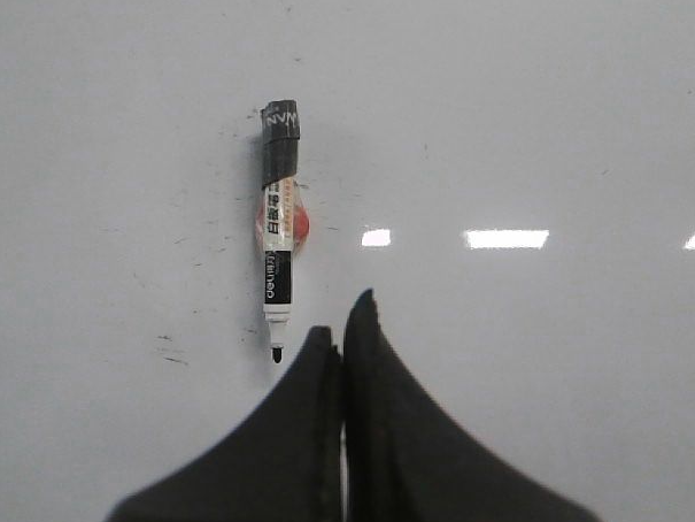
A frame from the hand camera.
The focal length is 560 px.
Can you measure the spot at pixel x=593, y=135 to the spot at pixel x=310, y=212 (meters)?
They're about 0.172 meters apart.
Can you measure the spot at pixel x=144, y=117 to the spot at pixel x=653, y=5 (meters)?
They're about 0.306 meters apart.
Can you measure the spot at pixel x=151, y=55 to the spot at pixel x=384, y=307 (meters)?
They're about 0.197 meters apart.
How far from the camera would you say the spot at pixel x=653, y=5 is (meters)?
Depth: 0.331 meters.
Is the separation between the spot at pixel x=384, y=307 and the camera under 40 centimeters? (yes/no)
Yes
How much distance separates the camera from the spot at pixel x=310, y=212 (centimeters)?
Around 32.5 centimeters.
